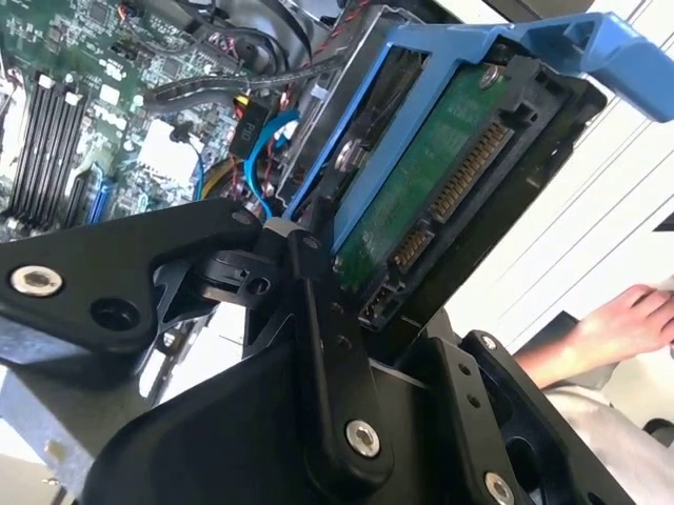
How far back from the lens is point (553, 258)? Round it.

43 centimetres

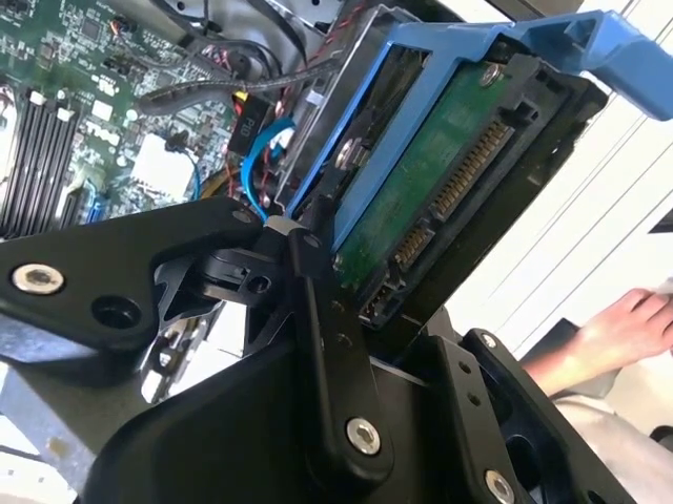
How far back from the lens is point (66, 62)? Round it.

32 centimetres

